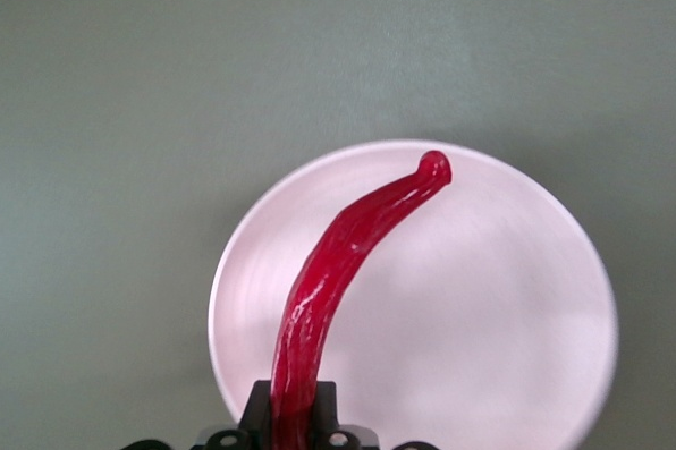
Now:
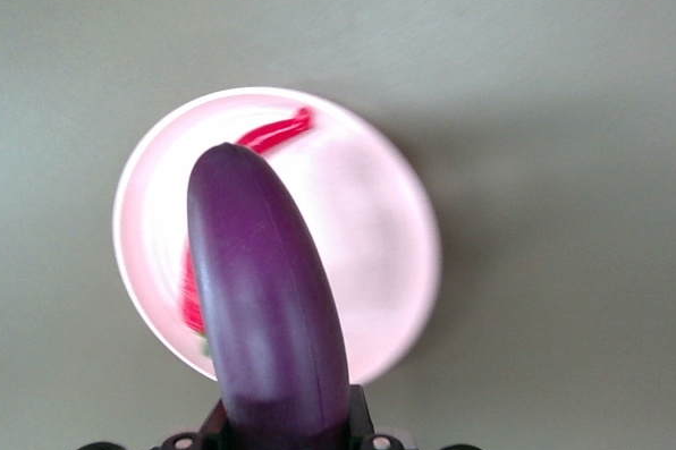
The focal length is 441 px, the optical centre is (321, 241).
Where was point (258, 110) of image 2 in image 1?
[376, 168]
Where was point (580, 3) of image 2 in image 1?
out of view
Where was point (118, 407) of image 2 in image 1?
out of view
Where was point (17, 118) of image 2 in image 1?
[79, 208]
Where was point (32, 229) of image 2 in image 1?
[95, 335]
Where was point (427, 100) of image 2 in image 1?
[571, 135]
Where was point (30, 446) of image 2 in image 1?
out of view
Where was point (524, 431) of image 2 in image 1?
out of view
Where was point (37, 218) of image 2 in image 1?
[102, 321]
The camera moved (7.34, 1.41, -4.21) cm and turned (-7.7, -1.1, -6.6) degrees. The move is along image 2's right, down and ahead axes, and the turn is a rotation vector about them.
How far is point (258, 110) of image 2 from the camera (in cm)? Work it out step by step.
In image 1: (376, 168)
Lens distortion: small
Without the rotation = (376, 168) rotated by (7.7, 1.1, 6.6) degrees = (398, 113)
Disparity in x = 398 - 258 = 140 px
Pixels from centre = 398 - 321 = 77 px
Depth = (focal length × move right - pixels from centre × move ahead) / disparity = (441 × 7.34 - 77 × (-4.21)) / 140 = (3236.94 - (-324.17)) / 140 = 3561.11 / 140 = 25.4 cm
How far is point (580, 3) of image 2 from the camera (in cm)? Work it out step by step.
In image 1: out of view, so can't triangulate
Estimated depth ≈ 21.6 cm
